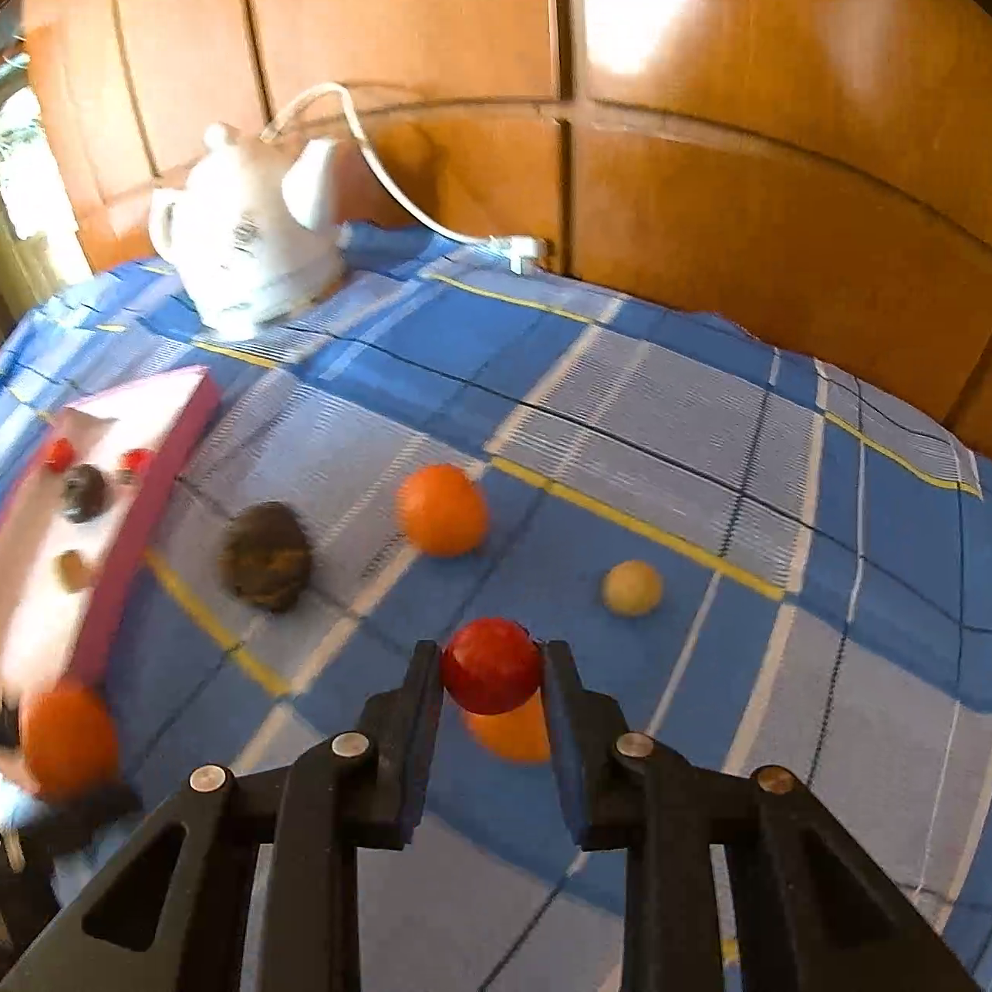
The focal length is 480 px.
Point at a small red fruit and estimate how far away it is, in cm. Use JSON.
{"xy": [490, 663], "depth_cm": 11.2}
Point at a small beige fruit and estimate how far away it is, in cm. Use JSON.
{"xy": [631, 586], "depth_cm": 18.9}
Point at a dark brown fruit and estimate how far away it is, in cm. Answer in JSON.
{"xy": [267, 551], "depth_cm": 19.3}
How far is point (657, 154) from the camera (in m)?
0.262
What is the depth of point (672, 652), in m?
0.187
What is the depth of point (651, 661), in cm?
18.5
